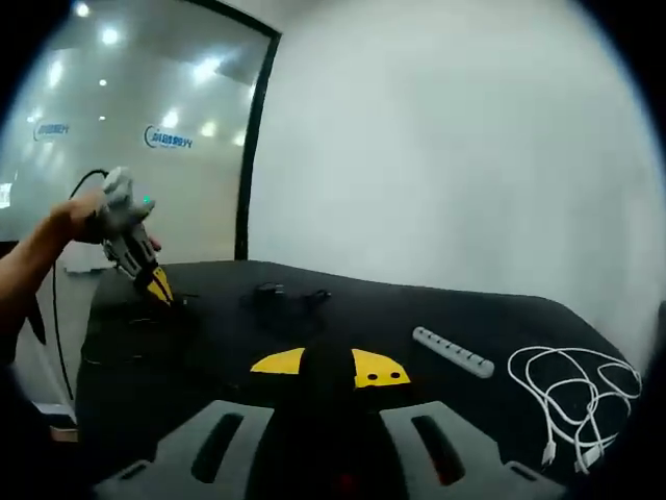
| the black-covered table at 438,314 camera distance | 354 millimeters |
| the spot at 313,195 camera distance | 829 millimeters |
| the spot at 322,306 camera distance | 394 millimeters |
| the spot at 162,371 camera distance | 134 millimeters |
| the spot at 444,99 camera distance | 493 millimeters |
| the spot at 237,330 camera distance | 255 millimeters |
